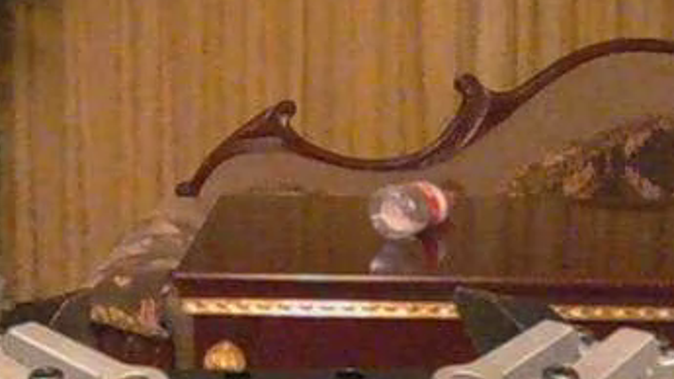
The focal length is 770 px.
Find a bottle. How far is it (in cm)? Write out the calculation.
Pixel: (401, 208)
Opposite edges: (405, 182), (412, 234)
Size in the image = sqrt((412 - 405)^2 + (234 - 182)^2) = 52 px
True size: about 6.5 cm
Distance = focal length * true size / size in the image = 770 * 6.5 / 52 = 96.2 cm
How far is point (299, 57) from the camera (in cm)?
291.3
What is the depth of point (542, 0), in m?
2.83
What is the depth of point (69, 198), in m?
3.00
